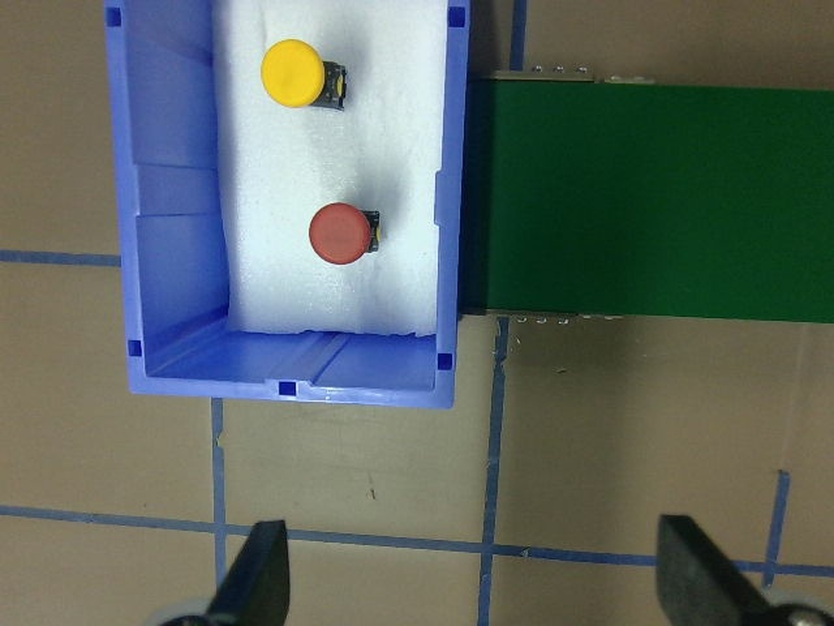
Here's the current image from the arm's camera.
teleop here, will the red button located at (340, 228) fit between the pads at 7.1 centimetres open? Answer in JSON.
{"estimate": true}
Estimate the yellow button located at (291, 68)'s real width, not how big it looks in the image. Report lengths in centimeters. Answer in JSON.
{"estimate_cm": 3.7}
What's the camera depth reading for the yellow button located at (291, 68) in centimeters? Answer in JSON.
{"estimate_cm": 35.7}
